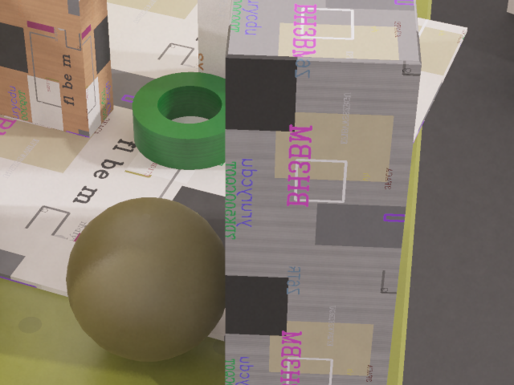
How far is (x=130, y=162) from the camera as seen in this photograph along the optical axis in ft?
2.193

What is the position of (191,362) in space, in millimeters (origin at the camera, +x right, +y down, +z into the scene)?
(-27, 71, 569)

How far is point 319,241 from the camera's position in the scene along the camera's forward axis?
44.7cm

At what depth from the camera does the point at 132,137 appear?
684 millimetres

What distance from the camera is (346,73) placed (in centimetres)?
40.5

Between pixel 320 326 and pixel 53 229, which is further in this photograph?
pixel 53 229

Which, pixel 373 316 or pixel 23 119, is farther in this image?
pixel 23 119

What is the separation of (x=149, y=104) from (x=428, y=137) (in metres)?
1.294

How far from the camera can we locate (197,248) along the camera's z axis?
53.3 centimetres

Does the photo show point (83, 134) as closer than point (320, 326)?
No

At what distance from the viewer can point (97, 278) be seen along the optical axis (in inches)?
20.74

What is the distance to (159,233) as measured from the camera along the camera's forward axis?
0.528 meters

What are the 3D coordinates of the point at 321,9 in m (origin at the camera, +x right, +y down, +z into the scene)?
(0.020, -0.057, 0.423)

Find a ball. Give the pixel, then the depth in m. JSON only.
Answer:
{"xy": [147, 279], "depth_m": 0.522}

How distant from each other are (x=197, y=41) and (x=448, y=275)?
39.90 inches

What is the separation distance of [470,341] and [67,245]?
1.069 meters

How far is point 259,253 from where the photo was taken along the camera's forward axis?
45.2cm

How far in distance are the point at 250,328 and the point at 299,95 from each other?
0.101 meters
